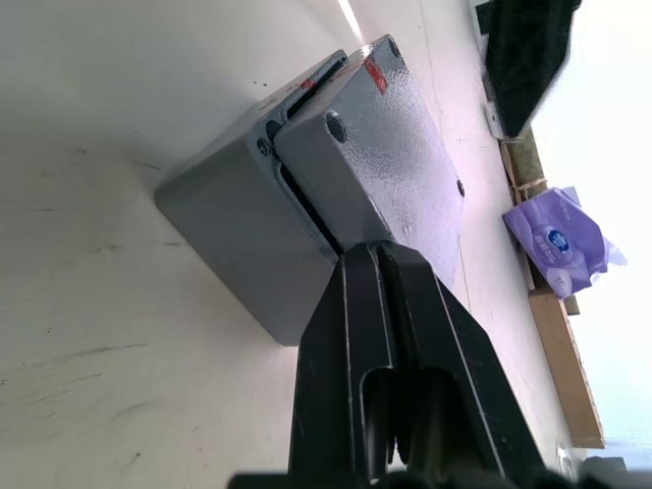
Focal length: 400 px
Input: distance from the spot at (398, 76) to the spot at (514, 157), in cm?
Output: 50.3 centimeters
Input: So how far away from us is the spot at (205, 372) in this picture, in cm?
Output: 11.2 centimeters
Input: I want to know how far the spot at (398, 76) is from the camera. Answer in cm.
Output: 14.4 centimeters
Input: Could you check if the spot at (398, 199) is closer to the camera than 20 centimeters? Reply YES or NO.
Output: YES
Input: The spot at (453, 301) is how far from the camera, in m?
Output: 0.074 meters
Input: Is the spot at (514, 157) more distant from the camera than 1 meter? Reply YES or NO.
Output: NO
